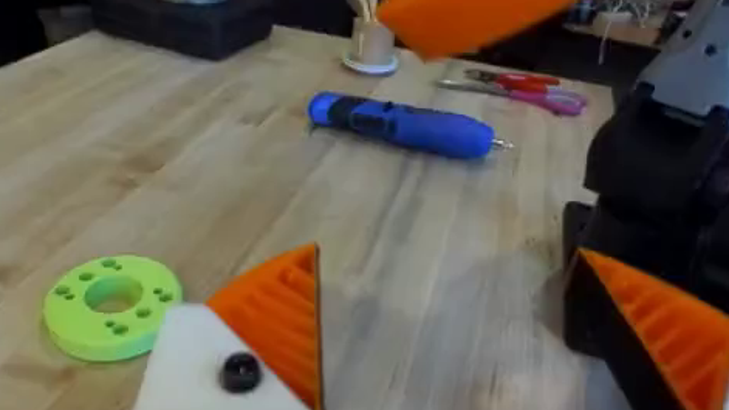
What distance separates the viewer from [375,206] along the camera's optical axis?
0.532m

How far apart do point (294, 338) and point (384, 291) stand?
1.017 feet

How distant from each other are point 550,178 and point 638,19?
157.8cm

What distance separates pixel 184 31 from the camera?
782 millimetres

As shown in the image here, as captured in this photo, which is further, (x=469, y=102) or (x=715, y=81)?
(x=469, y=102)

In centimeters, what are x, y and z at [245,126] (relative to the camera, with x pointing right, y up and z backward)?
(-13.6, 9.0, -63.8)

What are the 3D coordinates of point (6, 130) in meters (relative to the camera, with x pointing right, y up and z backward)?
(-0.375, 0.079, -0.564)

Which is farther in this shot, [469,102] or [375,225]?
[469,102]

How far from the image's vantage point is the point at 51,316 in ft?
1.104

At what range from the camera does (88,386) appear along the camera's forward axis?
0.320 m

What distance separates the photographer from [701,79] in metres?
0.380

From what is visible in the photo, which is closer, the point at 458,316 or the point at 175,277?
the point at 175,277

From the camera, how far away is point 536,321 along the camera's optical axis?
0.429 meters

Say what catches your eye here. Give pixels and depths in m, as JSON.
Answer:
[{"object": "black box-shaped stand", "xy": [183, 20], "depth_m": 0.773}]

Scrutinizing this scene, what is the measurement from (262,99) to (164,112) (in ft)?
0.404

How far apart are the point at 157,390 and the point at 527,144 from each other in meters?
0.636

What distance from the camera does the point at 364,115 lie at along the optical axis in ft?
2.064

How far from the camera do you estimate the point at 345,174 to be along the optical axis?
57.5 centimetres
